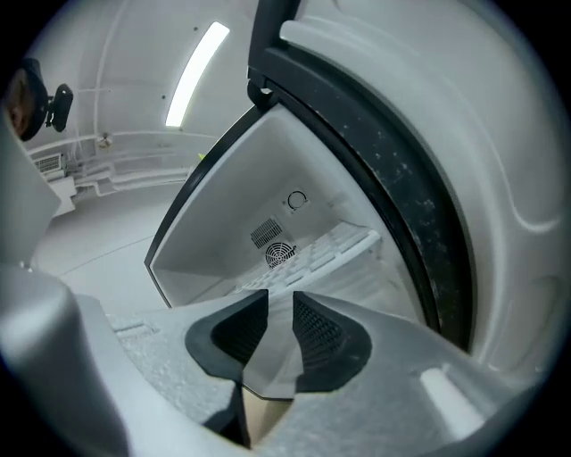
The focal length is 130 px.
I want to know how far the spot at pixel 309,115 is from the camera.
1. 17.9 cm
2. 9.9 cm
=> 2
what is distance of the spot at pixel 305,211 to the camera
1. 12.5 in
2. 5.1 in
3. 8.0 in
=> 1
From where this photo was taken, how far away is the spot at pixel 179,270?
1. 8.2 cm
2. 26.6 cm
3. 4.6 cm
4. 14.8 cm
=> 2
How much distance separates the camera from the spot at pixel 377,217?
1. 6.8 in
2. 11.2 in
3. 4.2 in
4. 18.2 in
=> 3
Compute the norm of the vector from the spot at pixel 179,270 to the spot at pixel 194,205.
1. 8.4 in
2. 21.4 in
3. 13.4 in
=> 1
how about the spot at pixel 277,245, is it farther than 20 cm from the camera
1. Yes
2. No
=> 1
